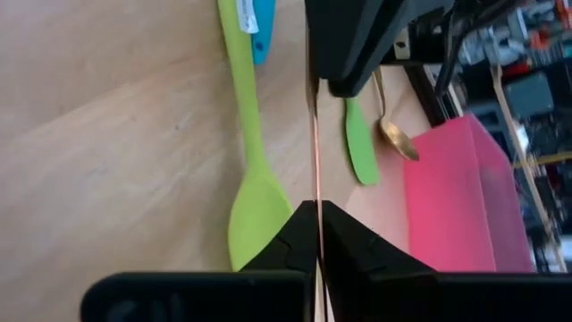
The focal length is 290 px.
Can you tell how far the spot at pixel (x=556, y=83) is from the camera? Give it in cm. 151.1
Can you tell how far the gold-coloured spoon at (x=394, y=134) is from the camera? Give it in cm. 27.9
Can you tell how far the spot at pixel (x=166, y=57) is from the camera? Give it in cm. 13.9
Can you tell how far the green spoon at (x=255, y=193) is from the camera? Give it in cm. 15.5
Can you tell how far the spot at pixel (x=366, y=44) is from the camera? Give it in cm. 10.9
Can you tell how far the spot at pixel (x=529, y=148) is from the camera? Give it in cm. 181.1
